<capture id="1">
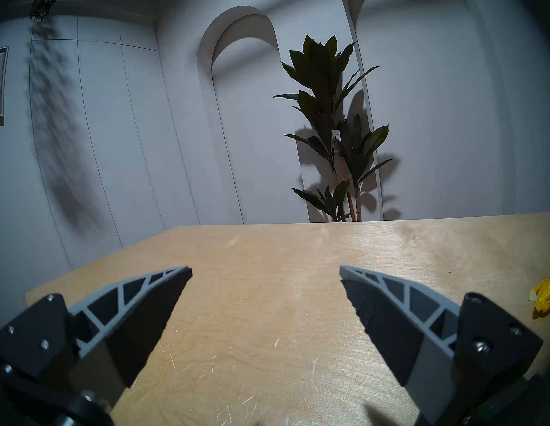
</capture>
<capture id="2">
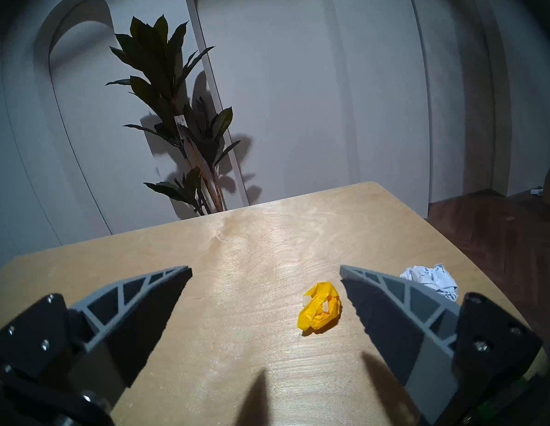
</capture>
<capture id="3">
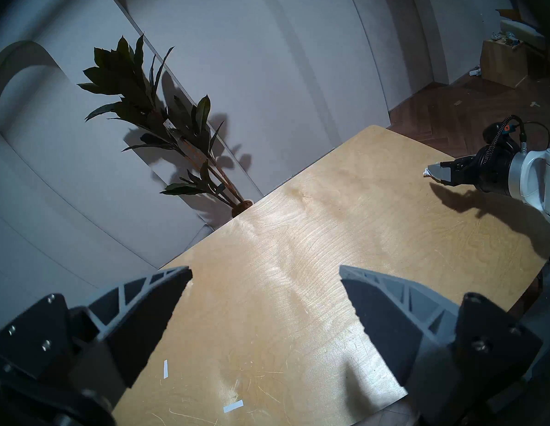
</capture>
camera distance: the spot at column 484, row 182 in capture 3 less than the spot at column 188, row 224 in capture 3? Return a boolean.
True
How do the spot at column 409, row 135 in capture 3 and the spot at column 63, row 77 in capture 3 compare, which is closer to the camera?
The spot at column 63, row 77 in capture 3.
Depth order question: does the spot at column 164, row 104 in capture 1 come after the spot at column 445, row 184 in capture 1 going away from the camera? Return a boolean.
True
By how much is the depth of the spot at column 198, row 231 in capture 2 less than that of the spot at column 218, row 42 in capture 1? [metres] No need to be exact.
1.4m.
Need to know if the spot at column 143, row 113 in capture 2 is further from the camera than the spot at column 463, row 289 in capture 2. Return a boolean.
True
